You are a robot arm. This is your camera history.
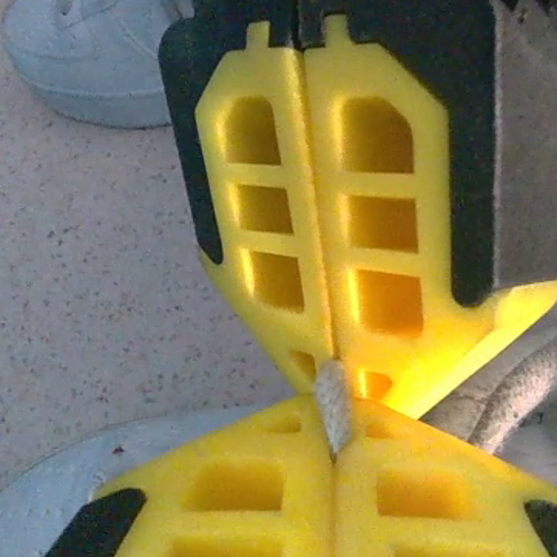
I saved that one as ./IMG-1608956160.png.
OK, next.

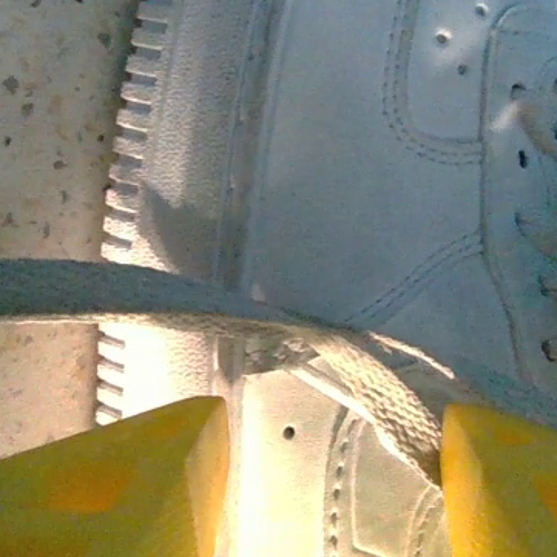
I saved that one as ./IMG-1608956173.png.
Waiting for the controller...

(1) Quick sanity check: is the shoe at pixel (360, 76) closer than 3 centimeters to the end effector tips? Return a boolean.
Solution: False
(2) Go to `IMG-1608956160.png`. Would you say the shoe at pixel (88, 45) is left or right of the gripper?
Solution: Left
